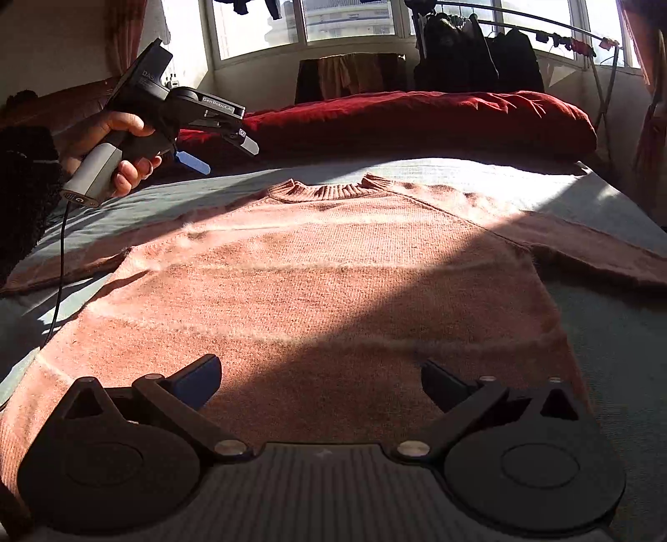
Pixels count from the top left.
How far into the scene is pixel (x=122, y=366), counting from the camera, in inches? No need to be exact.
8 inches.
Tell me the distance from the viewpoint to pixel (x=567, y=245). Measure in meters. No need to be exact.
0.26 meters.
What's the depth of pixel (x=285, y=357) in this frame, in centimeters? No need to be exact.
20 centimeters.
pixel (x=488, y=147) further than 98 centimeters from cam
No.
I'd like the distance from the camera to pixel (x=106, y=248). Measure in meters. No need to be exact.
0.42 meters.
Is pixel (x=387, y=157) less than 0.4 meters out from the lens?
No.
